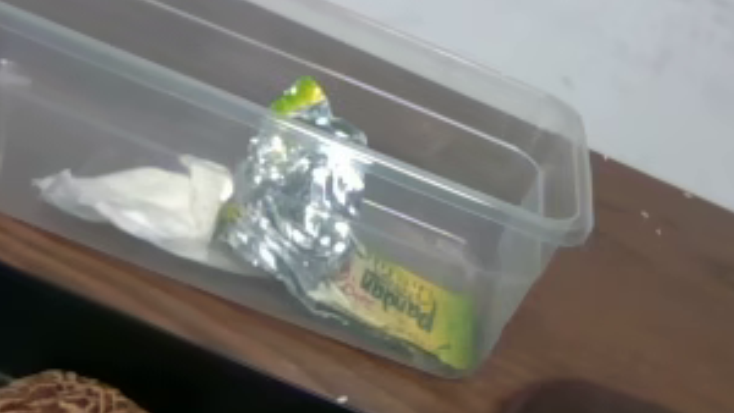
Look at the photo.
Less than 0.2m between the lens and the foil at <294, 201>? No
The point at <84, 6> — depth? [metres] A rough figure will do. Roughly 0.41m.
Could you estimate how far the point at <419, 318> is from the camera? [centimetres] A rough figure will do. That's 34cm.
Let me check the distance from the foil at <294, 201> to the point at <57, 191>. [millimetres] It comes to 102mm.
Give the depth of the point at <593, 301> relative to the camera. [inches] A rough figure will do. Approximately 17in.
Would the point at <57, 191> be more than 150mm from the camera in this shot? Yes
